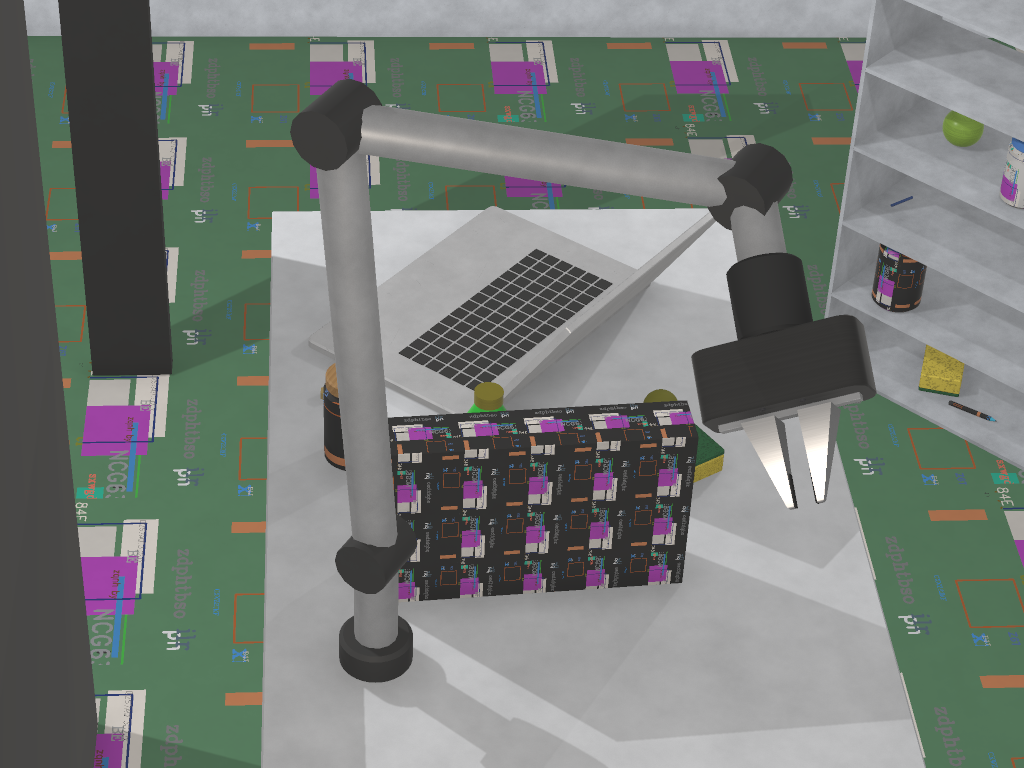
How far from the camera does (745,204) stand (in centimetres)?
195.1

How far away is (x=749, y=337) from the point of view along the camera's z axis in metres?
1.918

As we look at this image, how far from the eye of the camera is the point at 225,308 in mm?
4215

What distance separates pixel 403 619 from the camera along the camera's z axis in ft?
7.447

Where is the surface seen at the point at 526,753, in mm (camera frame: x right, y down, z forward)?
(13, 344, 2184)

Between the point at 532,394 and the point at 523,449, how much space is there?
0.375 m

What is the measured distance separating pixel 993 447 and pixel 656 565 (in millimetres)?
1761

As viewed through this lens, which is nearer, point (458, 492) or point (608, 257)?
point (458, 492)

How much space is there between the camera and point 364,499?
212.3 cm

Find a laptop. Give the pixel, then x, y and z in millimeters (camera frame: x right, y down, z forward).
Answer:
(498, 307), at (-16, -88, 2709)

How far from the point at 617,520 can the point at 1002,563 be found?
1613mm

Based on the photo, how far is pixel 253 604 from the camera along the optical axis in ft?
11.880

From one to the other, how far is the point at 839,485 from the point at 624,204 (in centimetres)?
207.9

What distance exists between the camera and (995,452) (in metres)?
3.969

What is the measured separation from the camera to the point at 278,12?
4.940 m

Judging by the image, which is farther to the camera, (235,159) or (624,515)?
(235,159)

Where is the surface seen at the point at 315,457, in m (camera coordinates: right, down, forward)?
(-0.210, 0.078, 2.505)

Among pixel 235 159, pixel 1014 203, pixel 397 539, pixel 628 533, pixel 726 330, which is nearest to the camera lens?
pixel 397 539
